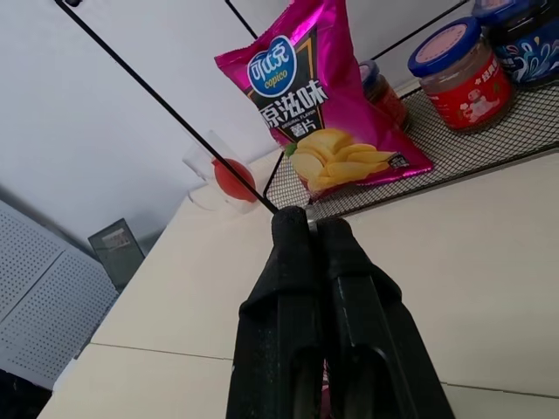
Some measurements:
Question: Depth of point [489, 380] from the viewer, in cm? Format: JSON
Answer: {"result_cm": 18}

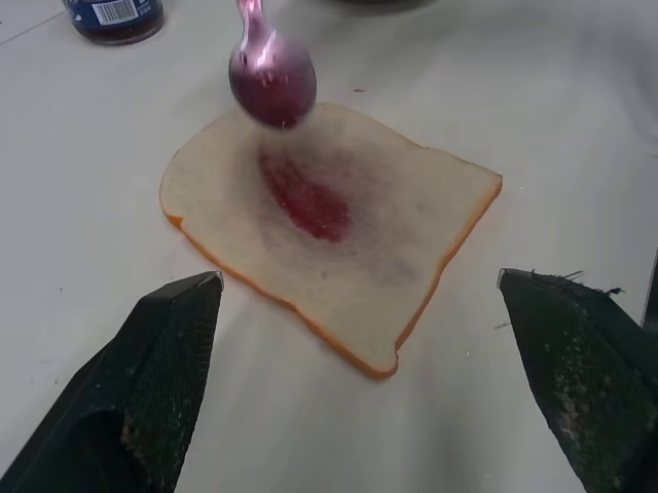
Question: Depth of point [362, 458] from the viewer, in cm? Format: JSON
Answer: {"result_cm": 13}

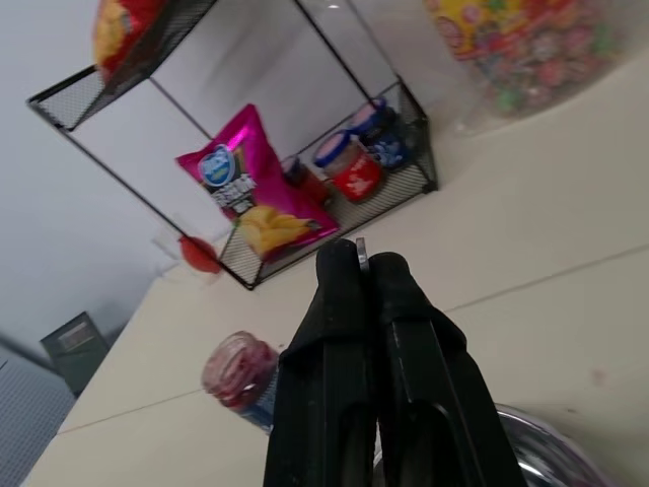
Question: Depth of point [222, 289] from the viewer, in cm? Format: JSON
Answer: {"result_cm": 65}

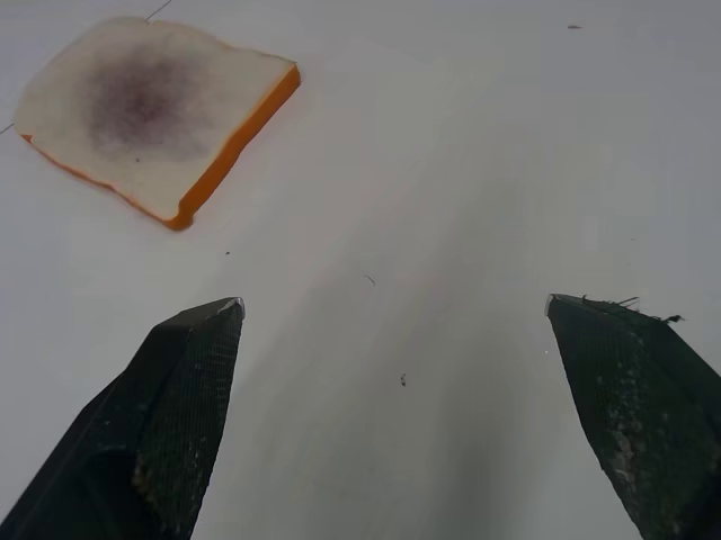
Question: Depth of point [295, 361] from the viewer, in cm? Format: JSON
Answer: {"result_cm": 17}

